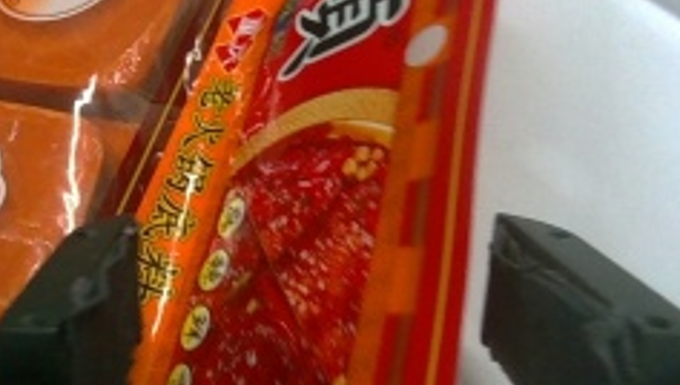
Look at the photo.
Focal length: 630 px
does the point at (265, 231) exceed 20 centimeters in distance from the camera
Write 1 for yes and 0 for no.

0

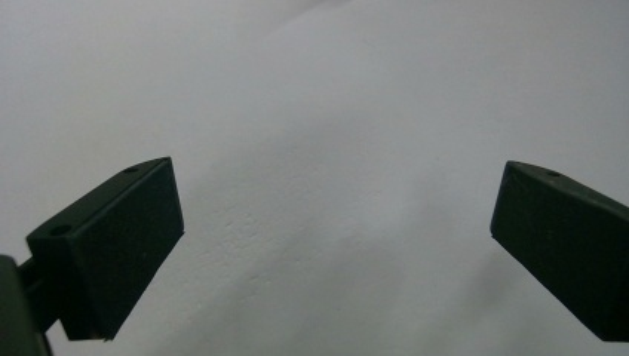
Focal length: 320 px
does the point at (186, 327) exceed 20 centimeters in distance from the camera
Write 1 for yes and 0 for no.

0

